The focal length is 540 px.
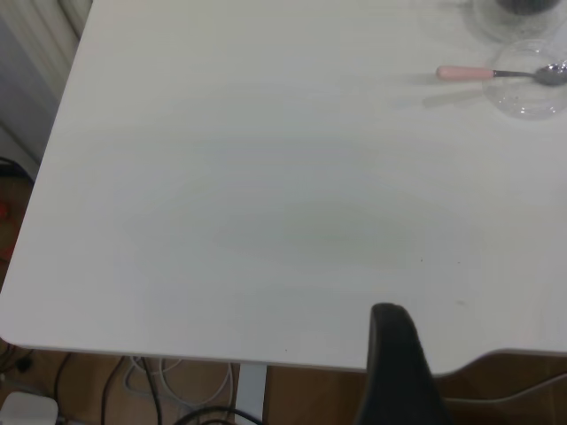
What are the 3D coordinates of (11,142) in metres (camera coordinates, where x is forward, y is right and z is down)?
(1.182, -0.600, -0.164)

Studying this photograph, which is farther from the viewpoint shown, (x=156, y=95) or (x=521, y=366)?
(x=521, y=366)

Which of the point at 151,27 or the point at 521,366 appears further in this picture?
the point at 521,366

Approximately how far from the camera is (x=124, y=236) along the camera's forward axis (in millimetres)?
519

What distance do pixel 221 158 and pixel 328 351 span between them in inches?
8.58

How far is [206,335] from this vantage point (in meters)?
0.47

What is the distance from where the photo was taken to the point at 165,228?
0.52 m

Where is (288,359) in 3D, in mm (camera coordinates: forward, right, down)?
(459, -1, 119)

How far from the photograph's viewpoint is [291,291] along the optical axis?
48.3 cm

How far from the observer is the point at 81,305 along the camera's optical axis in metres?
0.49

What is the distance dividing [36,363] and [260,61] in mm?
1249

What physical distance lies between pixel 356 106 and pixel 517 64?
16.7 centimetres

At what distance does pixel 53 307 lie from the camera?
0.49 metres

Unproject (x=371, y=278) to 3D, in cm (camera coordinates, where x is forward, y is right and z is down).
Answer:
(48.2, 7.3, 5.3)

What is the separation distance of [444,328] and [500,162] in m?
0.17

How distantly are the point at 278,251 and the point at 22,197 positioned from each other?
1.16 m

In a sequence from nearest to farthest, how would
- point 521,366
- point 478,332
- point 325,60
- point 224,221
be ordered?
1. point 478,332
2. point 224,221
3. point 325,60
4. point 521,366

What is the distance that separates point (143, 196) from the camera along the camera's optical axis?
0.54 metres

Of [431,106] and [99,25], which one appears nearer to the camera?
[431,106]

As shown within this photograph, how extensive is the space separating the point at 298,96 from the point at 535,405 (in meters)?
1.12

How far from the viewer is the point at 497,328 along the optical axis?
1.497ft

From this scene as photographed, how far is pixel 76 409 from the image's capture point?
4.706 feet

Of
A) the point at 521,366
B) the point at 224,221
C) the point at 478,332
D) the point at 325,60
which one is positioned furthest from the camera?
the point at 521,366
